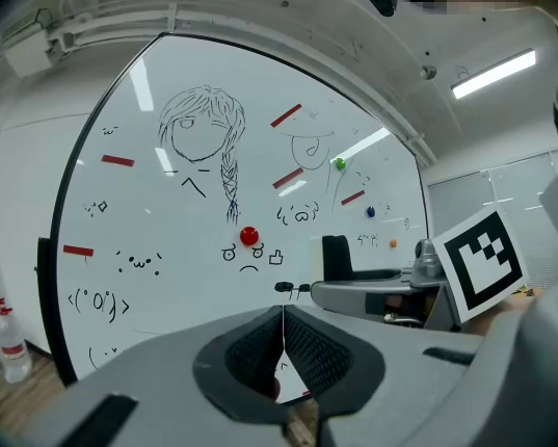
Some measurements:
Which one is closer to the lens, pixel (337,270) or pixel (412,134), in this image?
pixel (337,270)
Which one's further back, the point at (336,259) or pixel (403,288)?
point at (336,259)
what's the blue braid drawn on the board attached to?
The braid is drawn in black, not blue, and it hangs from the sketched head with long hair.
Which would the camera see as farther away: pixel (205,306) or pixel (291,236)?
pixel (291,236)
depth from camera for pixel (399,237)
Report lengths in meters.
0.451
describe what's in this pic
A wide-angle view past a gripper's dark jaws shows a whiteboard covered in doodles and text faces, with red strips and coloured round magnets on it, and a black-and-white square marker off to the right.
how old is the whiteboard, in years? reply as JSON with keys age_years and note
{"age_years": null, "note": "can't tell the whiteboard's age from a photo"}
